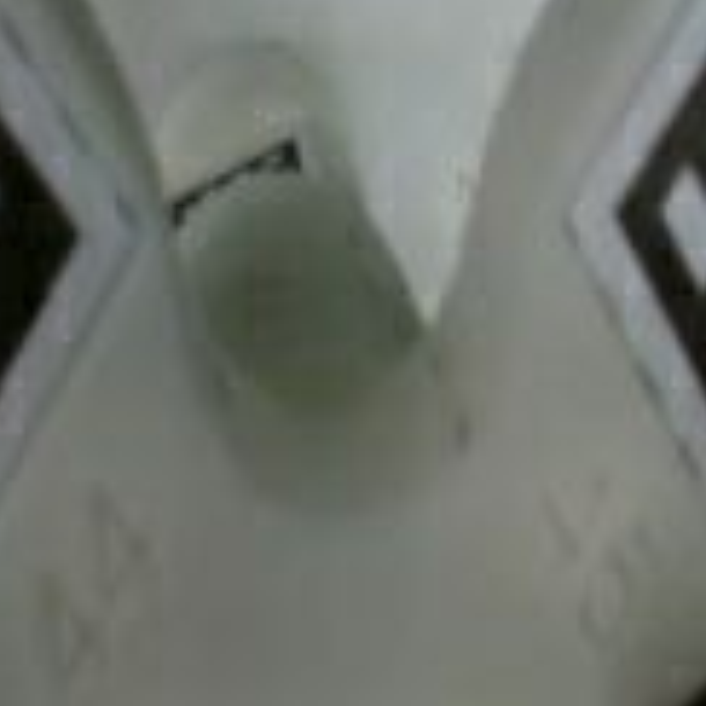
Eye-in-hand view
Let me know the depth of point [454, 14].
That's 172 millimeters.
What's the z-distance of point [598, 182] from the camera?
About 62 millimeters from the camera.
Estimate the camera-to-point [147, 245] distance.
Roughly 58 millimeters from the viewpoint.
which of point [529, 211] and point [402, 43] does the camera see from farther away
Point [402, 43] lies farther out.
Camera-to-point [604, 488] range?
Somewhere near 67 millimeters.
